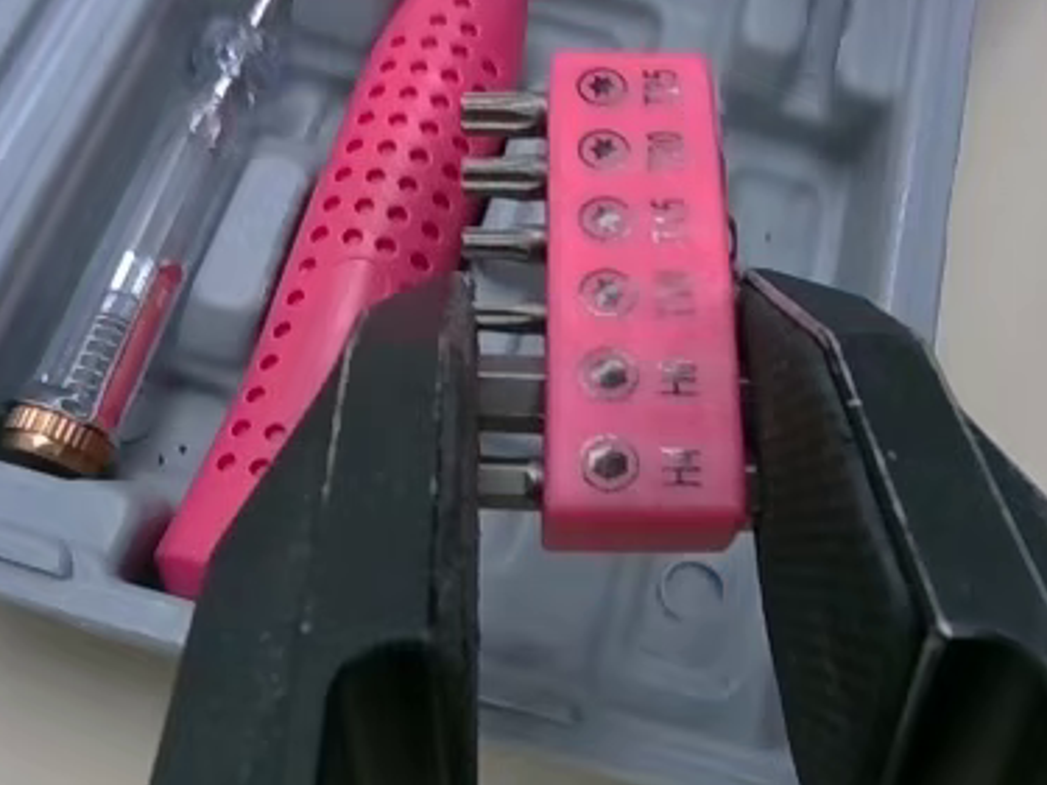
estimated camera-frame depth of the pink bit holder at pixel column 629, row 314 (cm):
9.5
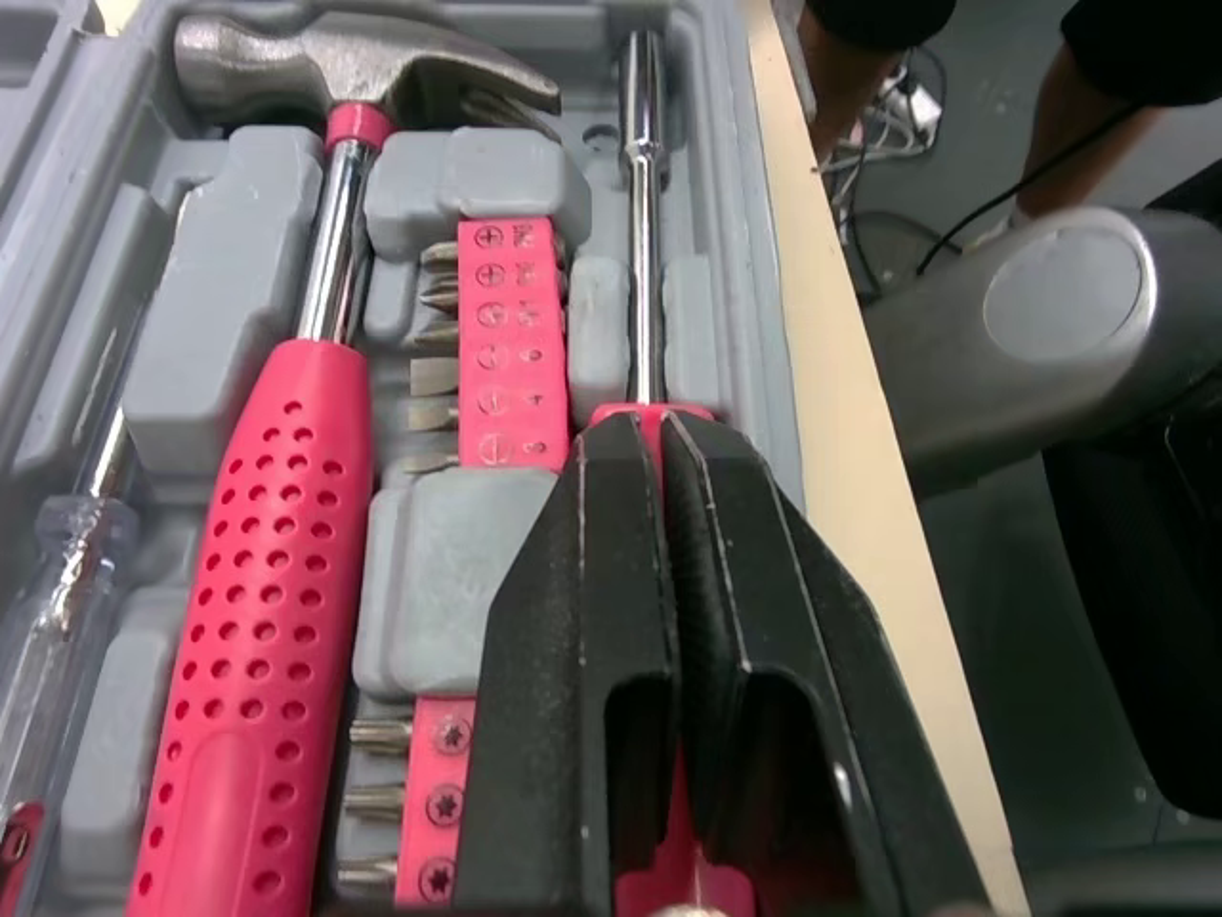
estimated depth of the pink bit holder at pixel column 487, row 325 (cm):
11.7
